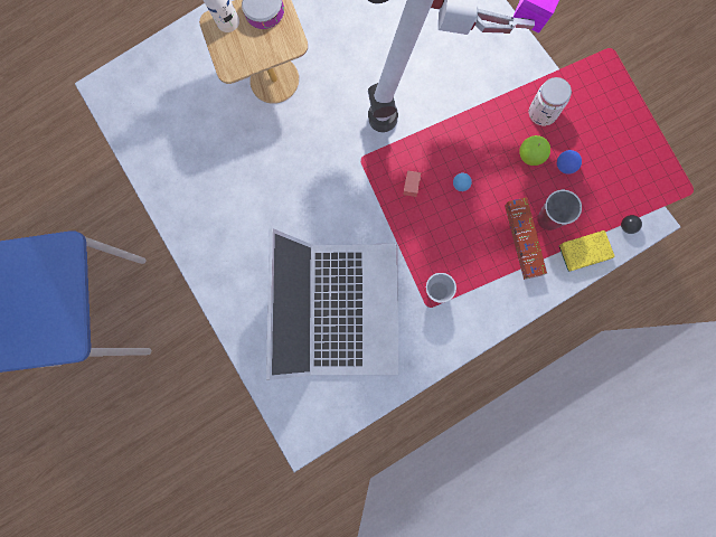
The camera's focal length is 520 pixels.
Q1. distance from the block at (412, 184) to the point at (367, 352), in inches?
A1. 15.9 inches

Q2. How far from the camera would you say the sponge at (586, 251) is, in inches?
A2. 46.0 inches

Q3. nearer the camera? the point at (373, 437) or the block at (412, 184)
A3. the block at (412, 184)

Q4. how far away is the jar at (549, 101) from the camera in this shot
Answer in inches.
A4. 45.0 inches

